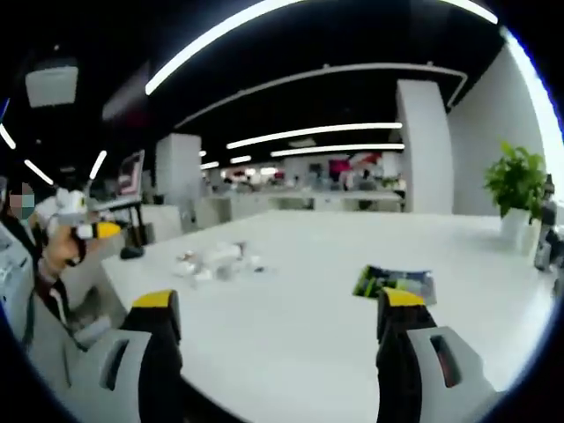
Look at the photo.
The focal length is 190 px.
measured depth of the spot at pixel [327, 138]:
193.1 in.
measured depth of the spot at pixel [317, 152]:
198.5 in.
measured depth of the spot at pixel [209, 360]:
6.3 in.
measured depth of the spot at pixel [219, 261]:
16.1 in.
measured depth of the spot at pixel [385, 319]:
2.7 in.
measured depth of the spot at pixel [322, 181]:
172.6 in.
